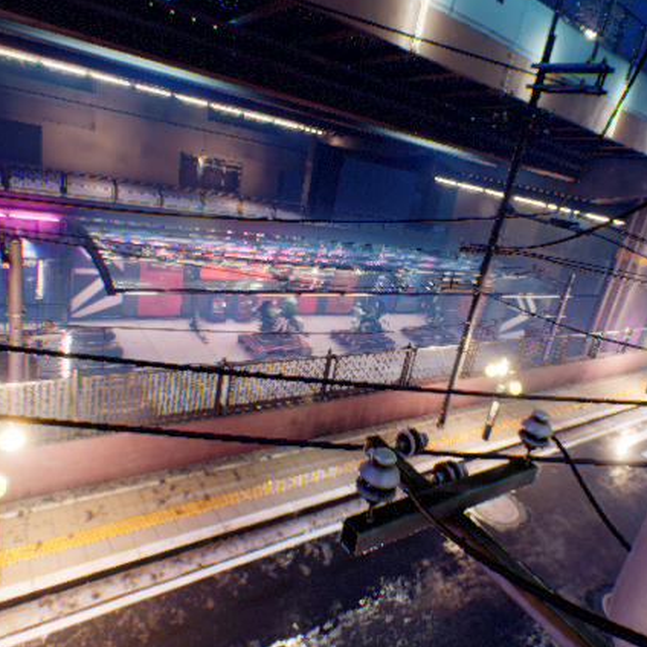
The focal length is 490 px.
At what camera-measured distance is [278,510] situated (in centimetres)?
953

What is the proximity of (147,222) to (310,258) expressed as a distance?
1028 centimetres

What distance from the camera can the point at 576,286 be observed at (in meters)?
36.6

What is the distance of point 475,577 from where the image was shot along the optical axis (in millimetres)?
8835

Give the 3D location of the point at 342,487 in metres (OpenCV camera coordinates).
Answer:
(0.46, 3.48, 10.42)

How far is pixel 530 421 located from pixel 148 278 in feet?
106

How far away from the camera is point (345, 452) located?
11.7 meters

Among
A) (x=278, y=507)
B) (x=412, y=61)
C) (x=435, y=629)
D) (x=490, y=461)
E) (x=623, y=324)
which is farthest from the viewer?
(x=623, y=324)

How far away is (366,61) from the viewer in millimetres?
13745

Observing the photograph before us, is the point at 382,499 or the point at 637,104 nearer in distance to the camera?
the point at 382,499

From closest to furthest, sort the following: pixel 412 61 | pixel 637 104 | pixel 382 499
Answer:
pixel 382 499 < pixel 412 61 < pixel 637 104

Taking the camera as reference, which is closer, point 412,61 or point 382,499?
point 382,499

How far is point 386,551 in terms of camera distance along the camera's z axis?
9167 mm

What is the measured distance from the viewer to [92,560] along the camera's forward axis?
315 inches

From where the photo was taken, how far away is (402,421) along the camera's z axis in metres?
13.4

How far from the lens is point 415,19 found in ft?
38.3

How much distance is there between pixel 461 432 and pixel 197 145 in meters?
45.6

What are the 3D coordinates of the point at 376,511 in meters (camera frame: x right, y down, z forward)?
(0.20, 0.67, 1.74)

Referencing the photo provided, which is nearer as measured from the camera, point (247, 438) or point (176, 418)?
point (247, 438)

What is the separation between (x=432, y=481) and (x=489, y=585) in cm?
812

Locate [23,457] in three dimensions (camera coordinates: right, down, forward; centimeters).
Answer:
(-479, 217, 868)

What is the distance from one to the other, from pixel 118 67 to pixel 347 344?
2083cm

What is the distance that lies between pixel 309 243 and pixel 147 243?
9.76m
